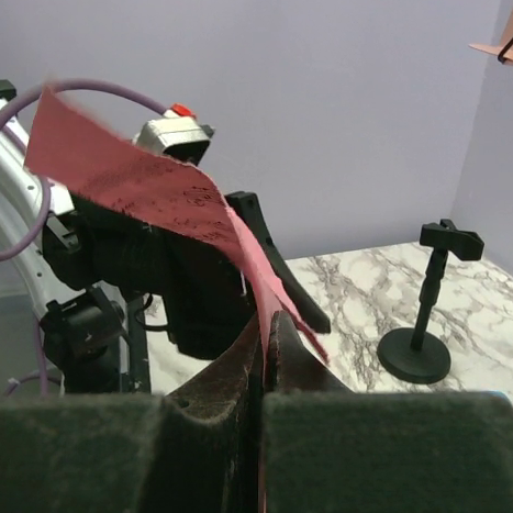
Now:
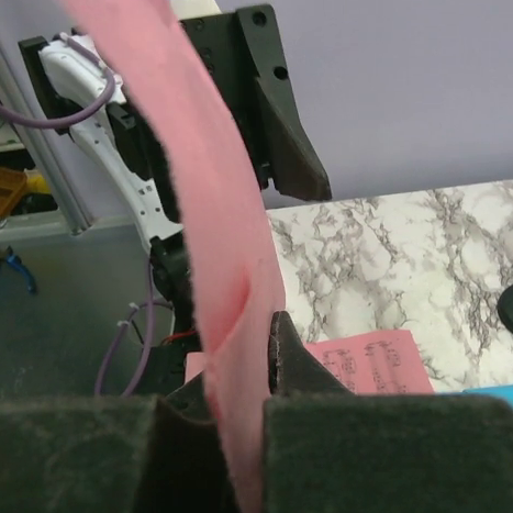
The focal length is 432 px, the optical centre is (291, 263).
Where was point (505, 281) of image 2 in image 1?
[381, 331]
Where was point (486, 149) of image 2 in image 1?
[354, 222]
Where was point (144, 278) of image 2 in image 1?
[25, 351]
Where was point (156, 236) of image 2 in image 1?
[54, 300]
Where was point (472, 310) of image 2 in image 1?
[357, 357]
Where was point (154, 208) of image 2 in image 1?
[48, 271]
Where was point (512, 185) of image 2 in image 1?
[378, 251]
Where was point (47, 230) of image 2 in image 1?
out of view
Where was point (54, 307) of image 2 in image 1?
out of view
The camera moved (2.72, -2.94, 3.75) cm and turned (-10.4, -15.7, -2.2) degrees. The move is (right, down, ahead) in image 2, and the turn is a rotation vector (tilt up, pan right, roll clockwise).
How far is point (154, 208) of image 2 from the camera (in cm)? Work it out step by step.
Same point in image 1: (48, 271)
Lens distortion: small
Without the rotation = (48, 271) rotated by (10.4, 15.7, 2.2) degrees = (185, 188)
Disparity in x = 185 − 154 = 31 px
Pixels from centre = 185 − 291 = -106 px
Depth = (focal length × move right − pixels from centre × move ahead) ÷ disparity = (432 × 2.72 − (-106) × 3.75) ÷ 31 = (1175.04 − (-397.5)) ÷ 31 = 1572.54 ÷ 31 = 50.7 cm
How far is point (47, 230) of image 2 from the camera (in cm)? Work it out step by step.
Same point in image 1: out of view, so can't triangulate
Depth by eye ≈ 82.6 cm
